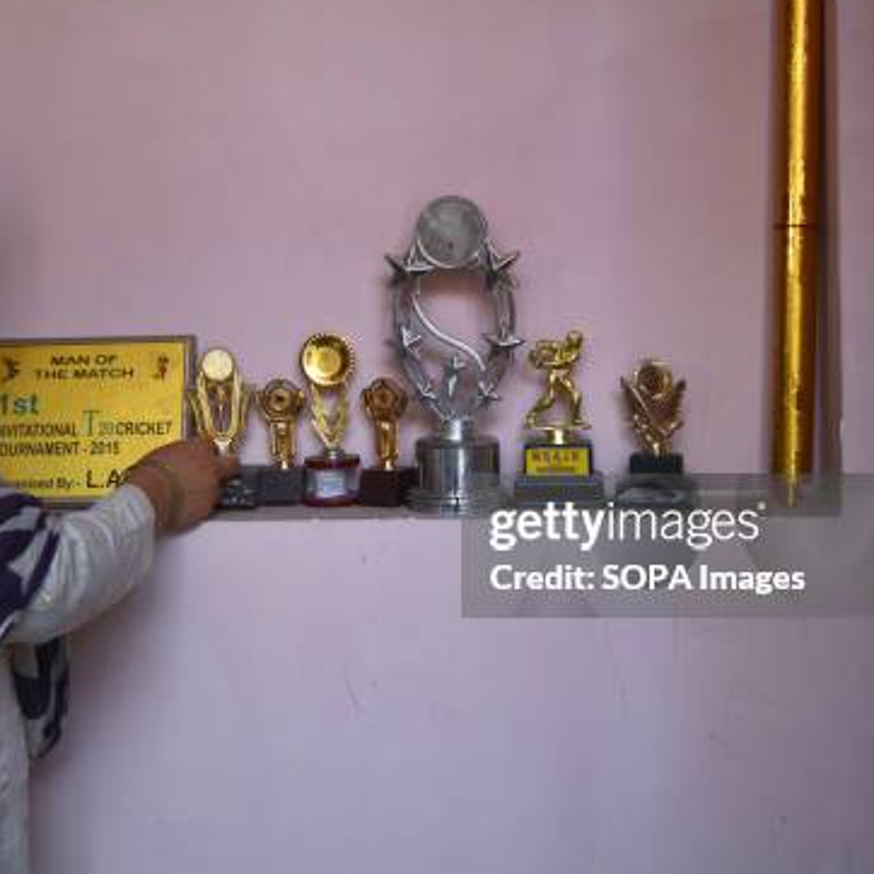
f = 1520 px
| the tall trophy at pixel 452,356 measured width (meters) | 0.14 |
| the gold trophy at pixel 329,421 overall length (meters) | 0.22 |
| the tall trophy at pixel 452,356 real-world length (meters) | 0.39 |
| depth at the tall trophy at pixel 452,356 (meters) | 1.91 |
